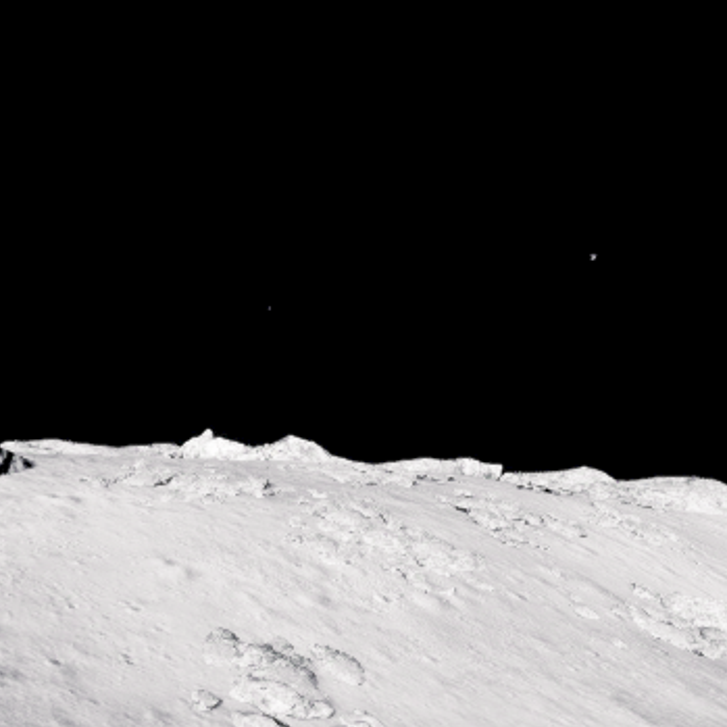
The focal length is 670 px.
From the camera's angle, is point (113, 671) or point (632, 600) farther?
point (632, 600)

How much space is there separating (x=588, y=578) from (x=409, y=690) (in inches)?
630

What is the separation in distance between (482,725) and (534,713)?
6.85 ft

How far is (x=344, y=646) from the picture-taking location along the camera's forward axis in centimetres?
1905

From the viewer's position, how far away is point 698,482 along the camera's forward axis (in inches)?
2727

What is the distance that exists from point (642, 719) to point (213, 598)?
510 inches

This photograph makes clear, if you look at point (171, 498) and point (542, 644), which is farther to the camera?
point (171, 498)

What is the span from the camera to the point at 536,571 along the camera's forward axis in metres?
29.2

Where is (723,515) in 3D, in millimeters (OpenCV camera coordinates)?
(28437, 12945, 57636)

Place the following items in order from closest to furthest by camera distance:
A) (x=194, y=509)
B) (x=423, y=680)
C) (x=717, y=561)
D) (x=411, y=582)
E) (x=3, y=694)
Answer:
(x=3, y=694) → (x=423, y=680) → (x=411, y=582) → (x=194, y=509) → (x=717, y=561)

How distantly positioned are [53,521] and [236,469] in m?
15.0

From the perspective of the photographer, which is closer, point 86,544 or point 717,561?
point 86,544

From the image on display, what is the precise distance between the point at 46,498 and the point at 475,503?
22.4m

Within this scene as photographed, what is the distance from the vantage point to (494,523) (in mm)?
34288

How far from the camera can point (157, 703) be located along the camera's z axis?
1383 centimetres

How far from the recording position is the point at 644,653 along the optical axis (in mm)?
23926

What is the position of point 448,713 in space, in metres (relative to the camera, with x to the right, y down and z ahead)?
(2.16, 9.18, 16.77)

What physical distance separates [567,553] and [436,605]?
13.2m

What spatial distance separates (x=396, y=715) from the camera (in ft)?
52.4

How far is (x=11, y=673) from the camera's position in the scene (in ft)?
44.2

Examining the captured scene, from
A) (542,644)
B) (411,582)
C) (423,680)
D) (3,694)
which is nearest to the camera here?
(3,694)

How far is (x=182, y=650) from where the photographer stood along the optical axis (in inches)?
653

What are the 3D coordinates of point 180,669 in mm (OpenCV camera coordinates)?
(-4678, 7884, 15633)
